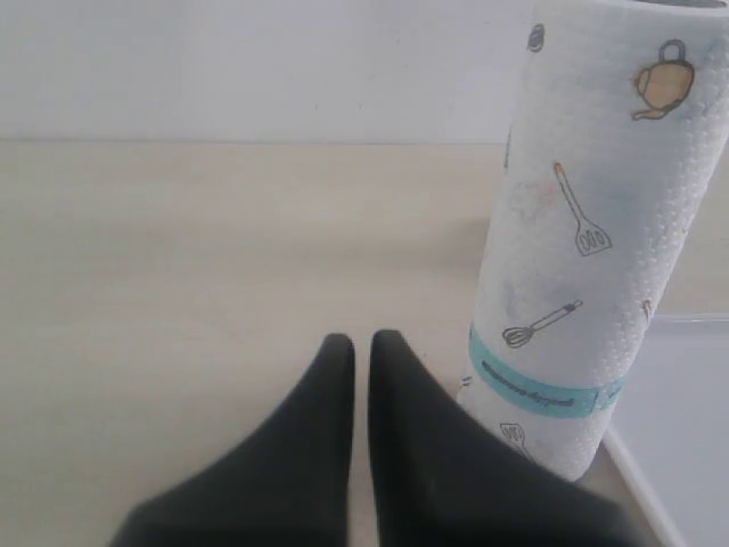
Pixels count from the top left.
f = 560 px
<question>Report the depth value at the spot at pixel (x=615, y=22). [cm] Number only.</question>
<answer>18.1</answer>
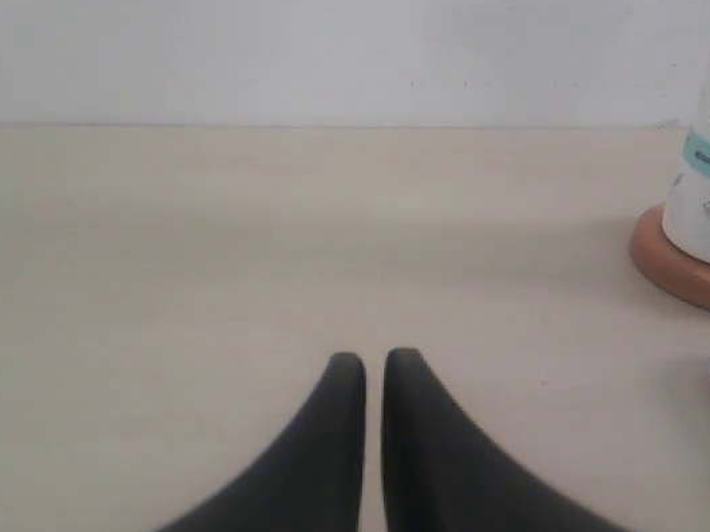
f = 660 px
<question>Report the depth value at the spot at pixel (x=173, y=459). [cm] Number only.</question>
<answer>33.2</answer>
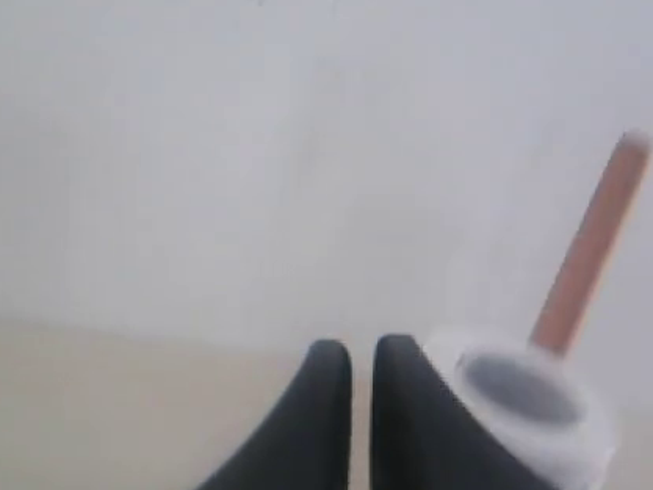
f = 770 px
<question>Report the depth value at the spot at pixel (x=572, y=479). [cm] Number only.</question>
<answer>27.2</answer>
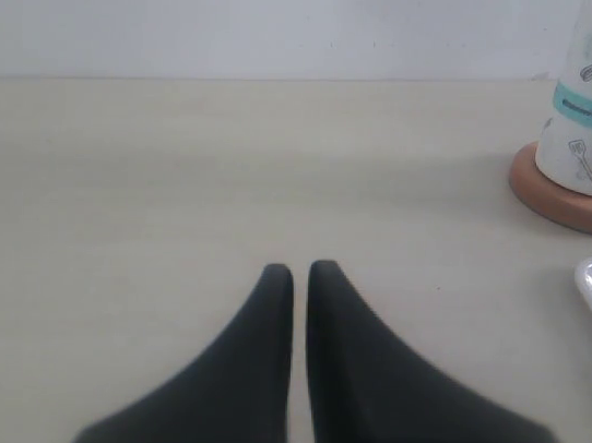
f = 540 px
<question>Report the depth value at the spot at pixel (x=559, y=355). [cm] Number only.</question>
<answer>33.5</answer>
